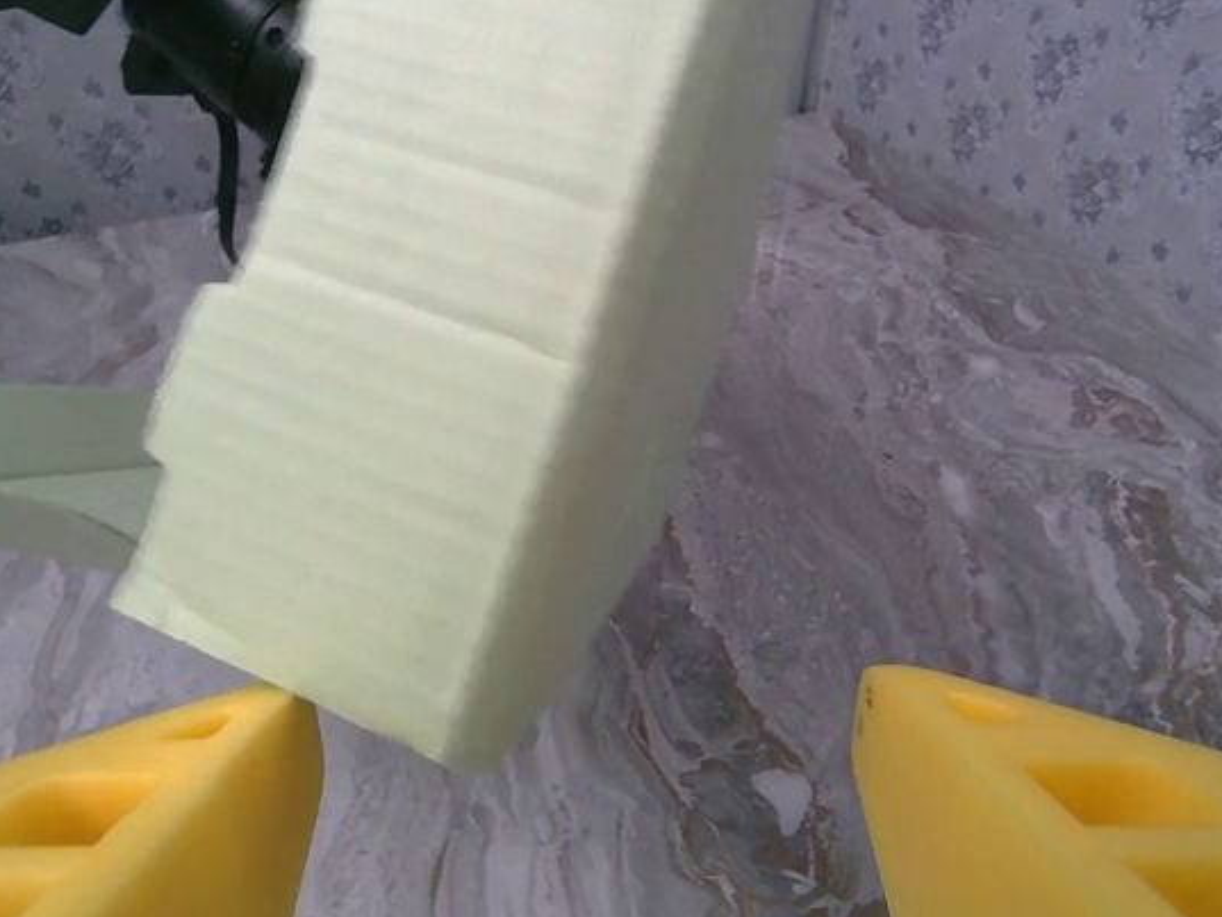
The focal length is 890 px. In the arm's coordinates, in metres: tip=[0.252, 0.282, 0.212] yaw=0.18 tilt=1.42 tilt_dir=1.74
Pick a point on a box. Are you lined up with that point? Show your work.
Box: pixel (506, 242)
Where the gripper would land if lowered vertically: (586, 715)
Offset right in the image: about -0.009 m
Offset up in the image: about 0.017 m
Image right, in the arm's axes = (cos(yaw), sin(yaw)) = (cos(0.18), sin(0.18)) = (0.984, 0.179)
Image up, in the arm's axes = (-sin(yaw), cos(yaw)) = (-0.179, 0.984)
Move = offset right * image right + offset up * image up = -0.009 * (0.984, 0.179) + 0.017 * (-0.179, 0.984) = (-0.012, 0.015) m
Target = tip + move = (0.252, 0.282) + (-0.012, 0.015) = (0.240, 0.297) m
Length of the move = sqrt((-0.012)^2 + 0.015^2) = 0.019 m
Lined up (within 0.02 m)? 0.019 < 0.02, so yes
